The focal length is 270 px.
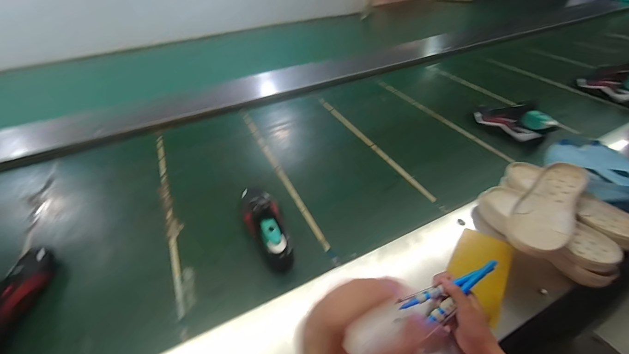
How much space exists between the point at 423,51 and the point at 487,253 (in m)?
1.648

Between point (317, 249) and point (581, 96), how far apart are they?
1243mm

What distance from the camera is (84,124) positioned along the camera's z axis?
2.197 m

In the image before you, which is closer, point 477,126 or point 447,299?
point 447,299

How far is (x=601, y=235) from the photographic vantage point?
1.636 feet

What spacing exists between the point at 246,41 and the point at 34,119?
5.462ft

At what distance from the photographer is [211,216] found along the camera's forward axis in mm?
739

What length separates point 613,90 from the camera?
3.298 feet

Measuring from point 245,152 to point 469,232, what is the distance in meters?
0.677

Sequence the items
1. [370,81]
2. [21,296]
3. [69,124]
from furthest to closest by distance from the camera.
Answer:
[69,124]
[370,81]
[21,296]

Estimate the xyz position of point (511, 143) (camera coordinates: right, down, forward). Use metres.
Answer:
(0.606, -0.105, 0.843)

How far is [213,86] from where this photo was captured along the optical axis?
231.1cm

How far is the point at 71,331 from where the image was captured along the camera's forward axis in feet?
1.679

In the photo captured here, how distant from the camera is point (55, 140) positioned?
2.123m

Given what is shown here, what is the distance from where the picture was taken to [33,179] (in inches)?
32.79

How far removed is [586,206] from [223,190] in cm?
82.5

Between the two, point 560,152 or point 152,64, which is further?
point 152,64

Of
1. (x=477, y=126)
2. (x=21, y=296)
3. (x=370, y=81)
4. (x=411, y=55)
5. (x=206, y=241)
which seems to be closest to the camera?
(x=21, y=296)

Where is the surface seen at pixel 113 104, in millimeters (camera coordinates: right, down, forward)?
(-1651, -593, 2246)

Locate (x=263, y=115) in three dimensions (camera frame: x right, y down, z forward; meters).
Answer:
(-0.195, -0.233, 1.043)

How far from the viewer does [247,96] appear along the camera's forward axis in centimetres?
236.0

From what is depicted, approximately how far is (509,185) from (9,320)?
3.435ft

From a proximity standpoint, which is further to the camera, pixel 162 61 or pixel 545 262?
pixel 162 61
